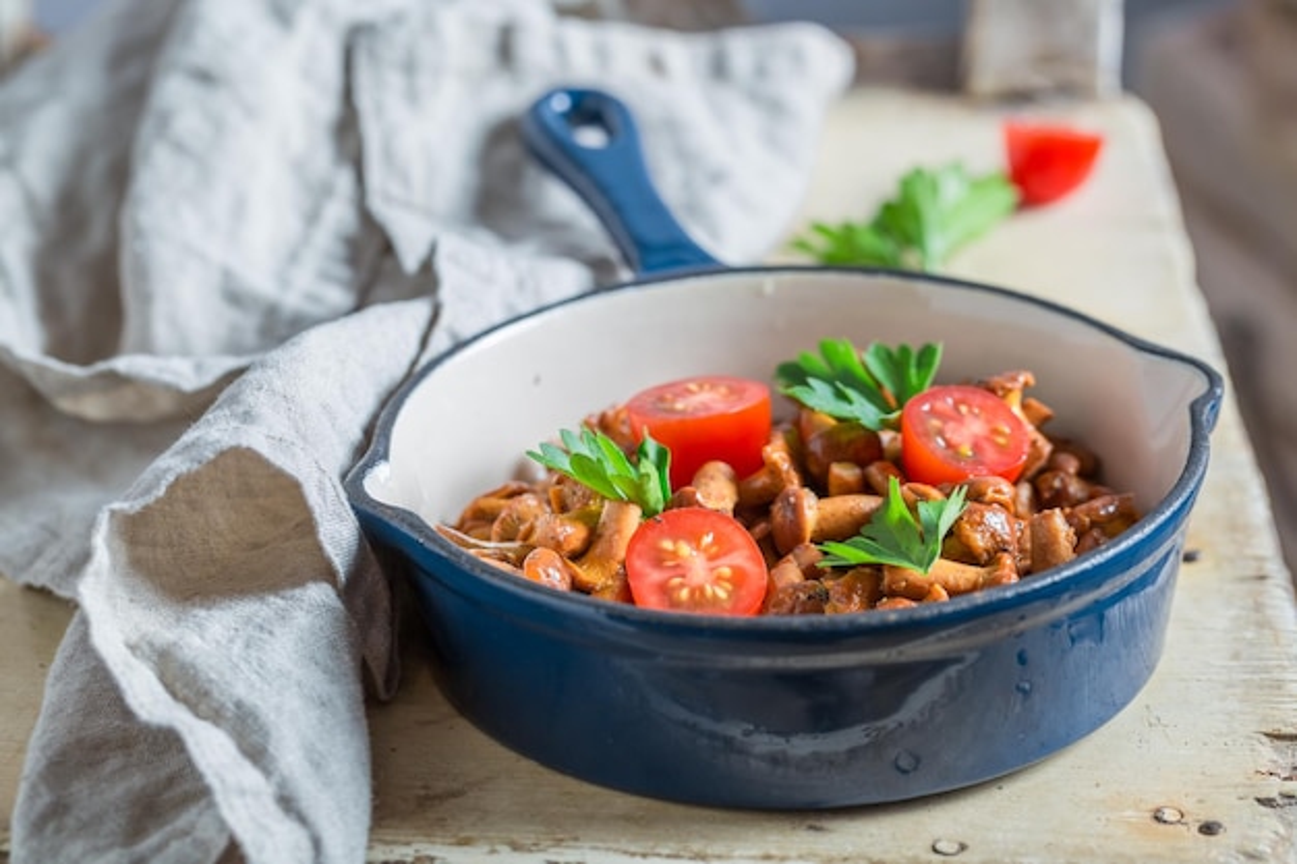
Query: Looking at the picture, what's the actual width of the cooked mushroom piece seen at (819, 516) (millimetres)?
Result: 10 millimetres
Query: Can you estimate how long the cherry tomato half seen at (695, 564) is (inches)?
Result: 1.1 inches
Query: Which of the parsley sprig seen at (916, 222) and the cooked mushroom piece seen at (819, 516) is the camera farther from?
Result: the parsley sprig
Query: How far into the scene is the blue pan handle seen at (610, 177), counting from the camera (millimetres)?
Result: 719 millimetres
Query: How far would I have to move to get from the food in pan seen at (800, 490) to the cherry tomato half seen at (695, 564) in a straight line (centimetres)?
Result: 3.6 centimetres
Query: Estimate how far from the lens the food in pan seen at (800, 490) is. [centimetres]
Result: 55.3 centimetres
